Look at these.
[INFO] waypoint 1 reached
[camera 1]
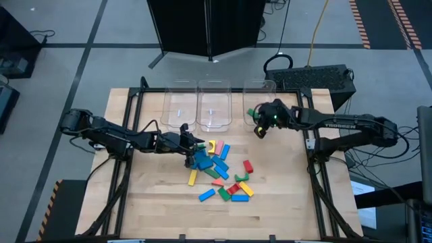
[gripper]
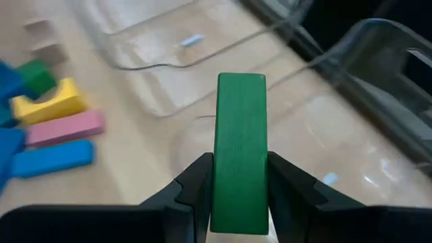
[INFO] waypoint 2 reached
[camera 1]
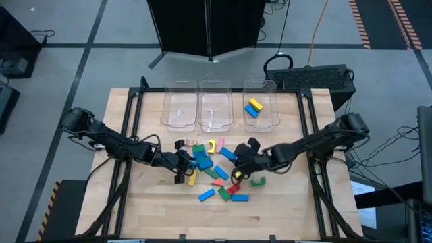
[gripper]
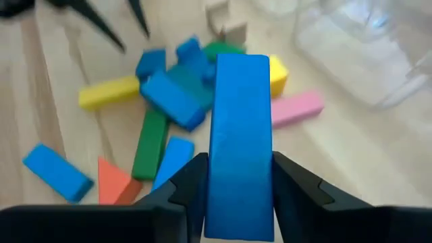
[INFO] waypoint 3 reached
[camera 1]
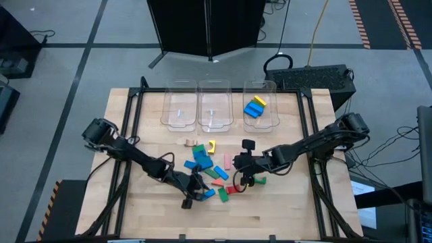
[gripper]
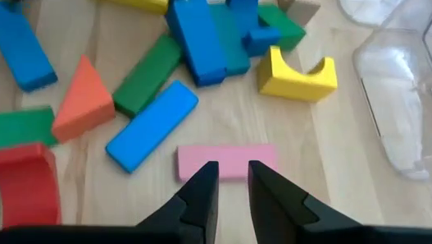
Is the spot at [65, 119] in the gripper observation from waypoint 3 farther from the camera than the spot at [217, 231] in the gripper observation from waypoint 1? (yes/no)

yes

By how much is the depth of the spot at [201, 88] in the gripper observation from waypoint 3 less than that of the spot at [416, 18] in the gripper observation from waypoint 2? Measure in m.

0.056 metres

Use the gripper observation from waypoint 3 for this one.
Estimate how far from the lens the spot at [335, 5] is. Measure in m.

0.311 metres

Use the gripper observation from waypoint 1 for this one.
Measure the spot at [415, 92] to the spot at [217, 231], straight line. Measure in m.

0.258 metres

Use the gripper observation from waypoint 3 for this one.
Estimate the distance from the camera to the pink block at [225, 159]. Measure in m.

0.198 metres

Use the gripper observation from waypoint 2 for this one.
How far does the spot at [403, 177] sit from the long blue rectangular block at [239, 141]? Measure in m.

0.196 metres

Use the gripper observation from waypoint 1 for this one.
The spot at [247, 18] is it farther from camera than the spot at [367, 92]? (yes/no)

yes

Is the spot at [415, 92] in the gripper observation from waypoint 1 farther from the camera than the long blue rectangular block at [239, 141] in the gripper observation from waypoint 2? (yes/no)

yes

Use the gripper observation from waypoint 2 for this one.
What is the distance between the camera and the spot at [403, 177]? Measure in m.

0.200 metres

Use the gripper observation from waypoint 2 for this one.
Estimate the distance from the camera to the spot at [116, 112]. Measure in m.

0.258 metres

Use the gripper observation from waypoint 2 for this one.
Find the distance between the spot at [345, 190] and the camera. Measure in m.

0.200 metres

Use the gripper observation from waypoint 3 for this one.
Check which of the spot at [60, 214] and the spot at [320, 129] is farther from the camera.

the spot at [320, 129]

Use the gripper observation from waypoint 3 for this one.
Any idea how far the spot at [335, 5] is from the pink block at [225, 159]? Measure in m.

0.237 metres

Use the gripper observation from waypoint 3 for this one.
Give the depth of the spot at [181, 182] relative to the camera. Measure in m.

0.196 metres

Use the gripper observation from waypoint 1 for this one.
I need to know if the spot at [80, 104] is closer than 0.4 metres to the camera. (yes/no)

yes

